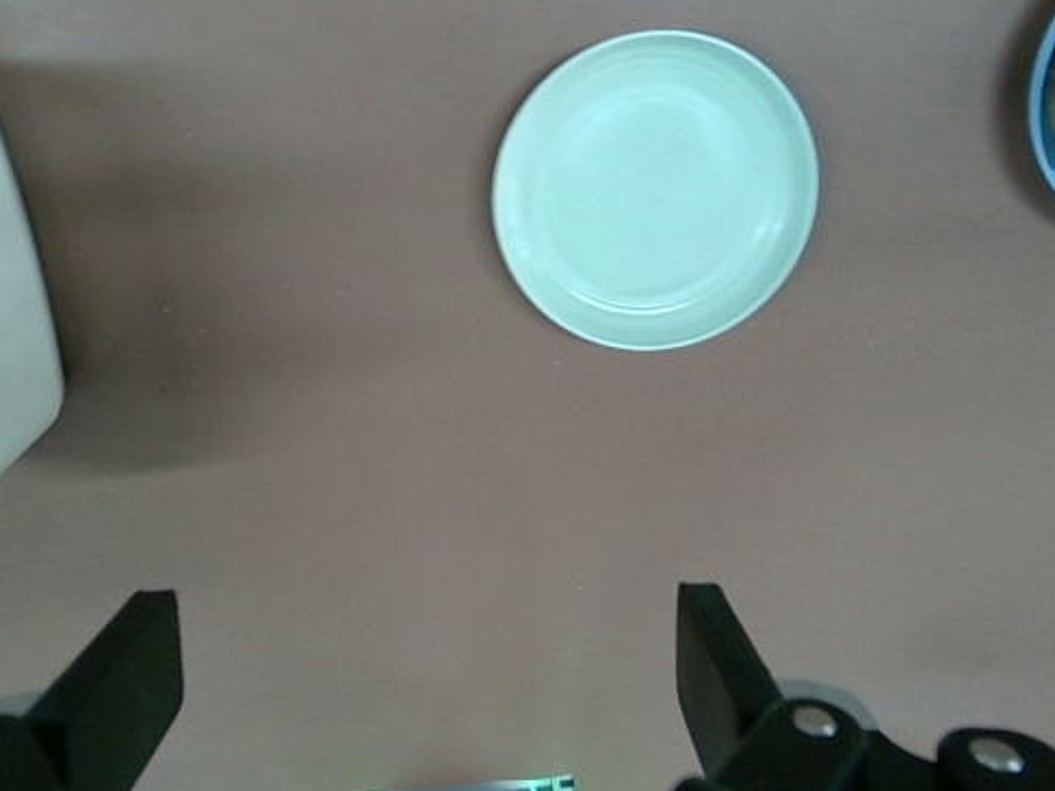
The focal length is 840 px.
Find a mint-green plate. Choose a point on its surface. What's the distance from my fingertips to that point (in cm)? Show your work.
Where the fingertips would meet: pixel (435, 603), depth ≈ 16.4 cm
Mint-green plate: pixel (657, 167), depth ≈ 52.5 cm
Forward = object depth − fingertip depth = 52.5 − 16.4 = 36.1 cm
Right of the fingertips ≈ 11.6 cm
Down from the fingertips ≈ -13.6 cm
Distance = √(forward² + right² + down²) = √(36.1² + 11.6² + (-13.6)²) = 40.3 cm
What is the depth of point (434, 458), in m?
0.591
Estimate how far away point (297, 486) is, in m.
0.594
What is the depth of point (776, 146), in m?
0.518
